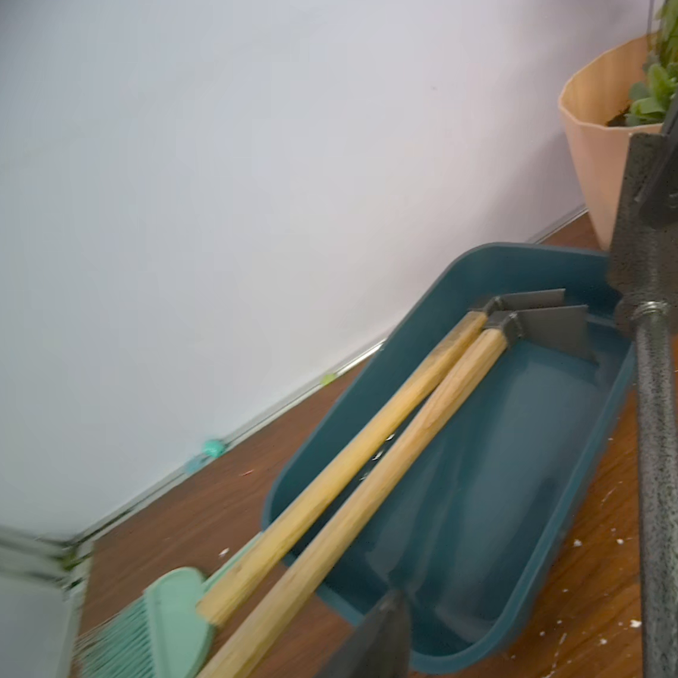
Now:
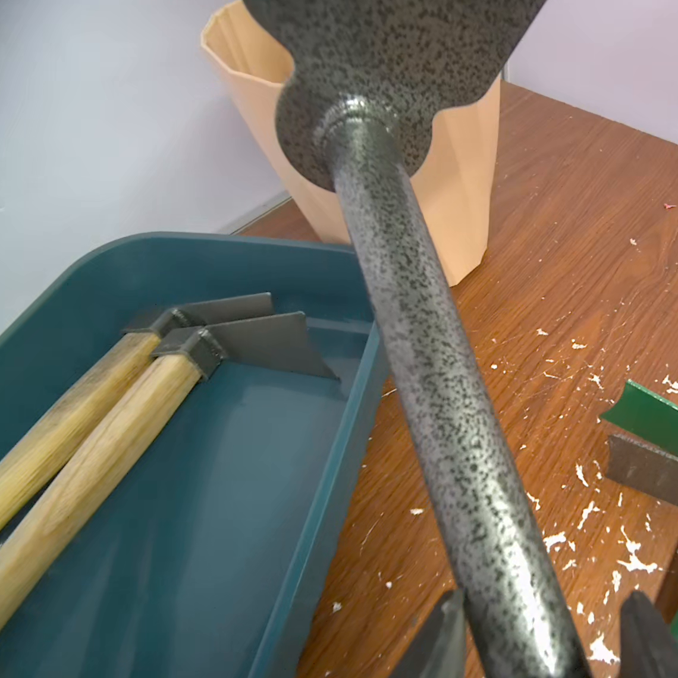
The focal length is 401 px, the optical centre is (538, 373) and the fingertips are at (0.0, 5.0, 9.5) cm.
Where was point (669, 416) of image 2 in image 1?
out of view
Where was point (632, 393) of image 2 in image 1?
out of view
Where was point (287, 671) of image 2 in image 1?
[543, 577]
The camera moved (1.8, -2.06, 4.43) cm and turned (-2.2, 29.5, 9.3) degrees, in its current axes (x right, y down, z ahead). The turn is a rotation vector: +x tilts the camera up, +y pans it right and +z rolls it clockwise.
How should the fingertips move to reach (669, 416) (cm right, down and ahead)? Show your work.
Same point in image 1: out of view, so can't triangulate
Depth by eye: about 27.2 cm
Right of the camera: about 8.9 cm
Down from the camera: about 2.7 cm
From the fingertips = (right, down, depth) - fingertips = (8.9, 2.7, 27.2) - (0.0, 5.0, 9.5) = (8.9, -2.3, 17.7) cm
Between the fingers? no
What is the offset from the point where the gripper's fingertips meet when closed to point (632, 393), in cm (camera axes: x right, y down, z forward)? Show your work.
Same point in image 1: out of view, so can't triangulate
Depth by eye: about 27.3 cm
Right of the camera = (x - centre x) * depth / focal length = (632 - 538) * 27.3 / 401 = 6.4 cm
Down from the camera = (y - centre y) * depth / focal length = (393 - 373) * 27.3 / 401 = 1.4 cm
From the fingertips = (right, down, depth) - fingertips = (6.4, 1.4, 27.3) - (0.0, 5.0, 9.5) = (6.4, -3.6, 17.8) cm
Between the fingers? no
